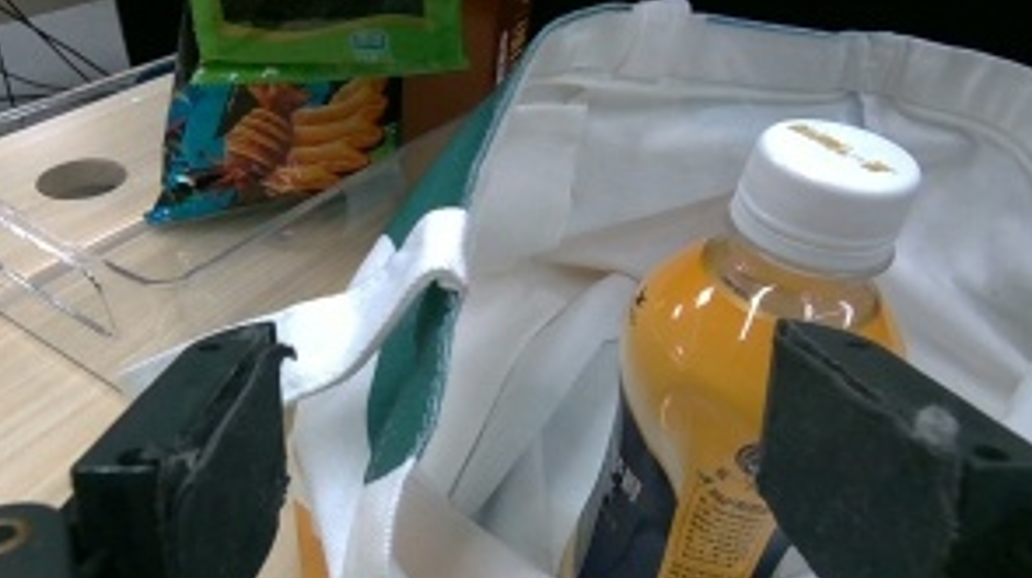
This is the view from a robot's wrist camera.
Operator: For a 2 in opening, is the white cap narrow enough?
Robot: Yes
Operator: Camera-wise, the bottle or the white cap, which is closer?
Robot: The white cap
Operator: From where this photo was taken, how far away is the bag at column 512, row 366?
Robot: Roughly 12.5 in
